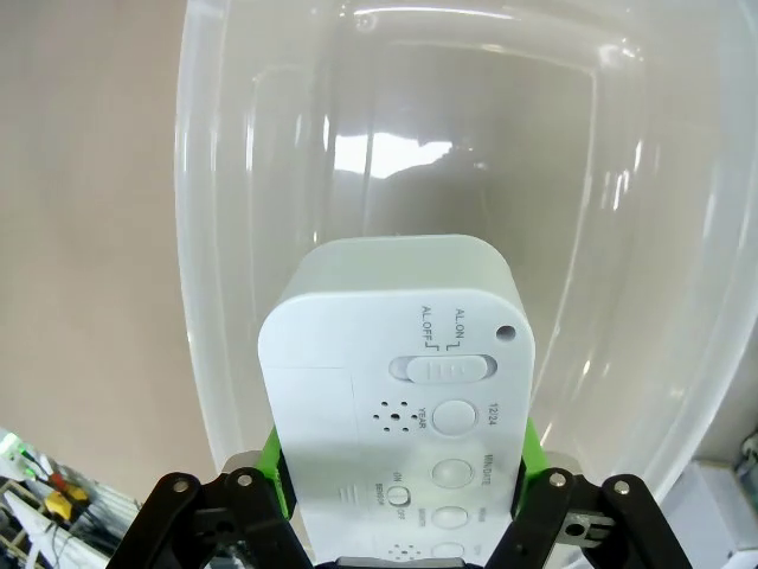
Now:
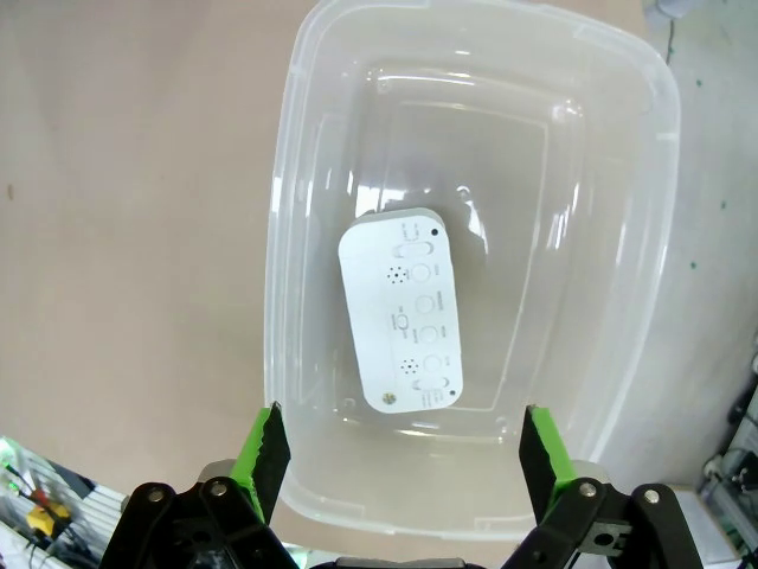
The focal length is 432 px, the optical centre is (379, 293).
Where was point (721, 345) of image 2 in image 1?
out of view
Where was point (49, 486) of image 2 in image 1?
[66, 469]
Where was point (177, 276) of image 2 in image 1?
[139, 274]
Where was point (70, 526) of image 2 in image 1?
[88, 509]
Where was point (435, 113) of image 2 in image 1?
[440, 54]
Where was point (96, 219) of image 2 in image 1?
[54, 213]
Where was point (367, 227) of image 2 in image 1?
moved
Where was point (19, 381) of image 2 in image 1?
[11, 379]
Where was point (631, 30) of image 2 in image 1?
out of view
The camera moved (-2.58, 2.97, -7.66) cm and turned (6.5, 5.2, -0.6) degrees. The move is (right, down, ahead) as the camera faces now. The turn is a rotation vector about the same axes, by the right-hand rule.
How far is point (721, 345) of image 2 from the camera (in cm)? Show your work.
In image 1: out of view, so can't triangulate
Depth by eye ≈ 112.8 cm
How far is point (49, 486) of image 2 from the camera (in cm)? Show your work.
In image 1: (66, 469)
Lens distortion: too large to triangulate
Depth by eye ≈ 65.6 cm
